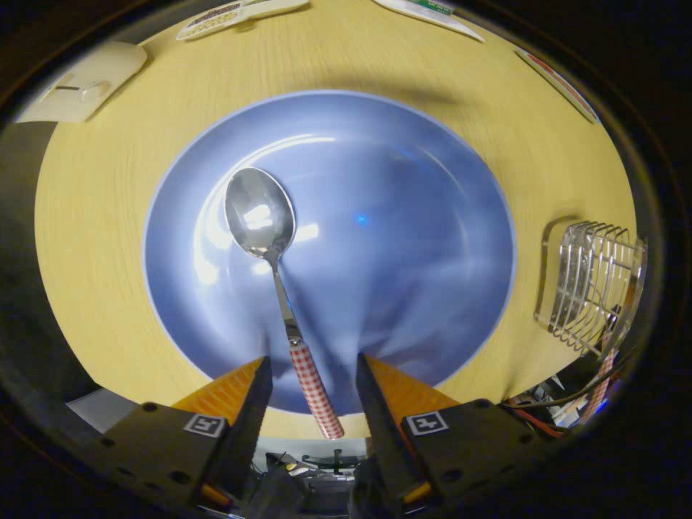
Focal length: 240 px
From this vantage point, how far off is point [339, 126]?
10.7 centimeters.

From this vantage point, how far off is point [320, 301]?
13.3 centimeters.

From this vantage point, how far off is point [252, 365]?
11.7 centimeters.

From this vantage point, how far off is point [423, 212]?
12.3 centimeters.

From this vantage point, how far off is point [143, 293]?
13.1 centimeters.

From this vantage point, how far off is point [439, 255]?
12.8 centimeters.

